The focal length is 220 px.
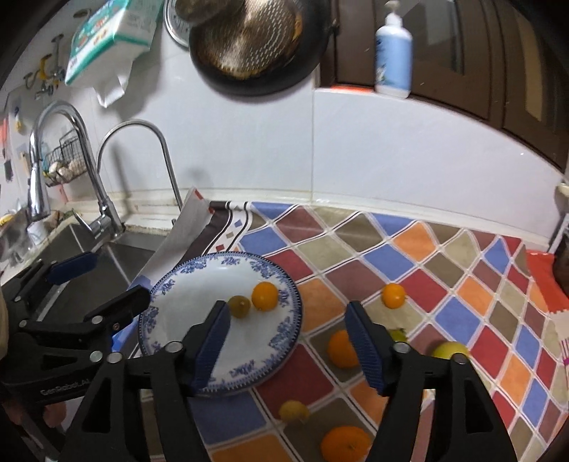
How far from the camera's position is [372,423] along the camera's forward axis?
0.150 meters

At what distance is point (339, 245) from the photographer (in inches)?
14.34

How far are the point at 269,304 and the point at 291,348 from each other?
62mm

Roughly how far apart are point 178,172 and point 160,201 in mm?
102

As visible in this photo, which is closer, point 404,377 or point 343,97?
point 404,377

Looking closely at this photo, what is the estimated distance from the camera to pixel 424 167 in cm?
30.9

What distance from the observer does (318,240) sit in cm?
37.6

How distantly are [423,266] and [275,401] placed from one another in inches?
11.89

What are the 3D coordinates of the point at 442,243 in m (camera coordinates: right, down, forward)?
(0.292, -0.001, 0.339)

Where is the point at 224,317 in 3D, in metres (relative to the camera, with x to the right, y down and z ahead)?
(-0.032, 0.037, 0.104)

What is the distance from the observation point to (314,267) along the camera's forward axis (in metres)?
0.326

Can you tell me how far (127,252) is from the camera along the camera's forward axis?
0.401 metres

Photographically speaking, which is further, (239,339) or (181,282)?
(181,282)

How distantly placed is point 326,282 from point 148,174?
47.3 centimetres

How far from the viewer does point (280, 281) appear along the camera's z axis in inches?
11.53

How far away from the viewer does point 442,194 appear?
32.8cm

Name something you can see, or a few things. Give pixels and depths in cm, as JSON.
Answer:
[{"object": "orange", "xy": [264, 296], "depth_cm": 25.5}, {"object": "smaller greenish fruit", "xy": [239, 306], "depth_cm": 24.7}, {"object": "blue-patterned white plate", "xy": [285, 320], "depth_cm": 24.6}]

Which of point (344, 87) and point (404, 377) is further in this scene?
point (344, 87)
